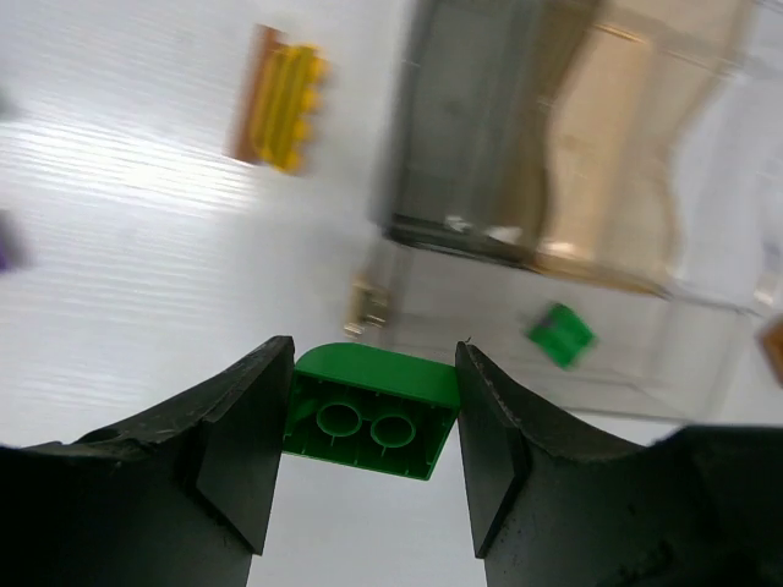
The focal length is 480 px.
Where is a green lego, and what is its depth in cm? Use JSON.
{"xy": [371, 409], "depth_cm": 13.0}
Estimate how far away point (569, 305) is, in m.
0.325
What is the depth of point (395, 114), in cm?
27.2
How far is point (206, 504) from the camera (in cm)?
8.1
